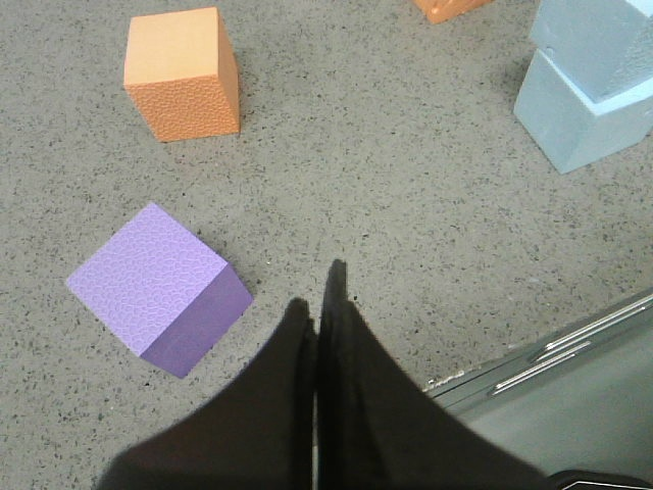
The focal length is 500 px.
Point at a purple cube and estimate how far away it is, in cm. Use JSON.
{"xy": [157, 286], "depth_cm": 24.8}
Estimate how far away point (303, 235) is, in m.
0.320
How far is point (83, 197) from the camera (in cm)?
34.8
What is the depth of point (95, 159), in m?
0.362
